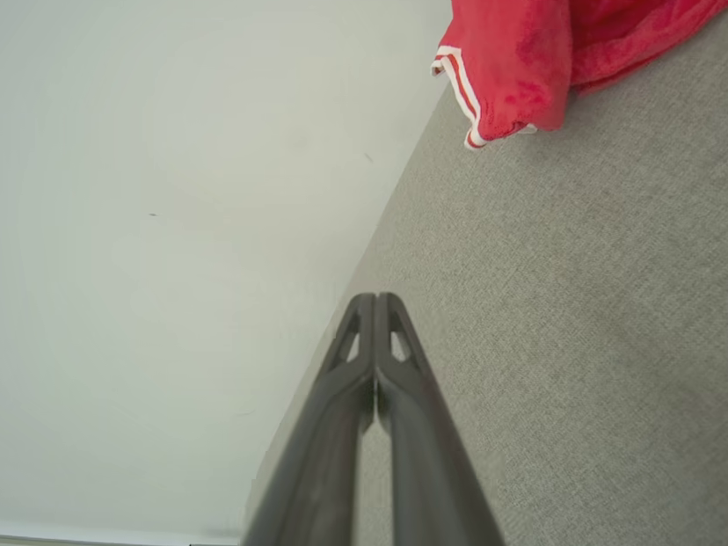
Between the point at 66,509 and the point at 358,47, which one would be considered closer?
the point at 358,47

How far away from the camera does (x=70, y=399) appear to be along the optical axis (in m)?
0.697

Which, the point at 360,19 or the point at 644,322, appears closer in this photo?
the point at 644,322

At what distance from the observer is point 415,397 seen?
7.4 cm

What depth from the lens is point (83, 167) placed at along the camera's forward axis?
52.7 cm

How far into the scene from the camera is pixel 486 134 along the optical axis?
0.601 feet

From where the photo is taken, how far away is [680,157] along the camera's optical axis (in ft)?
0.482

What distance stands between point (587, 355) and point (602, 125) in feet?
0.335

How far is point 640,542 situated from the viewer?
0.132 m

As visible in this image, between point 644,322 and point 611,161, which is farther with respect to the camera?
point 611,161

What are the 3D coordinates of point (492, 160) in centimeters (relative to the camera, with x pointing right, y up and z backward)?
(8.0, 7.0, -26.5)

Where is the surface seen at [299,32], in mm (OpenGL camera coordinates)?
(-73, 270, -480)

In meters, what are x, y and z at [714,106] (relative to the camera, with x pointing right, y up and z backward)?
(0.122, 0.058, -0.139)

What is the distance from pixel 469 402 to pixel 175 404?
65.5 centimetres

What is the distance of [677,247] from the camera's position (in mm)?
142

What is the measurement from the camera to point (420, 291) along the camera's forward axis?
0.308 meters

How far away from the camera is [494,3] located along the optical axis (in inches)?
6.50

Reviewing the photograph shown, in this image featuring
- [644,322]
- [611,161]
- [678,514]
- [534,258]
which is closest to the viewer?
[678,514]

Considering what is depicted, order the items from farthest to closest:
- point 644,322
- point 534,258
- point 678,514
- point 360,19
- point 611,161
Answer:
point 360,19
point 534,258
point 611,161
point 644,322
point 678,514

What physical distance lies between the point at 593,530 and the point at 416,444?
125mm

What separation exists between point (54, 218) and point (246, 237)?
0.756 ft

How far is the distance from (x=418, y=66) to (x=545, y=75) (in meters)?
0.395

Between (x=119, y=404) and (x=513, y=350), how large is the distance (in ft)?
2.360
